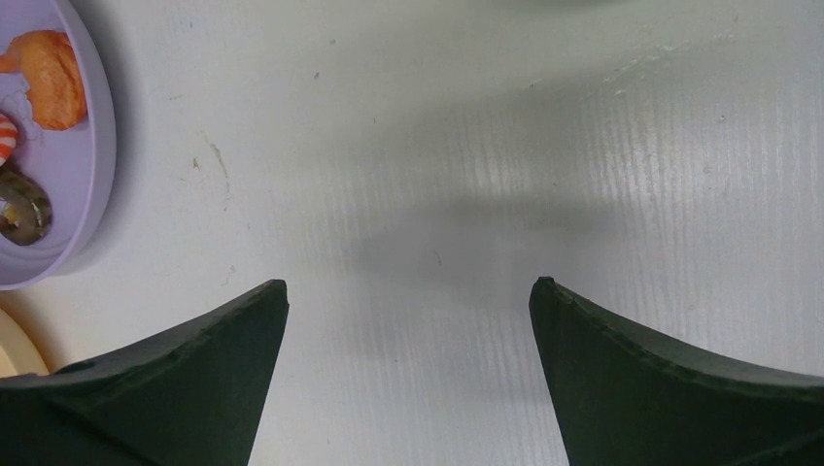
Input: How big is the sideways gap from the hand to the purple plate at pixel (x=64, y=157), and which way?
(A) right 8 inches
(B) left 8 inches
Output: (B)
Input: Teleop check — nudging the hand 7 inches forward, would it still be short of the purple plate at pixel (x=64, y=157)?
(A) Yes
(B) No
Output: (B)
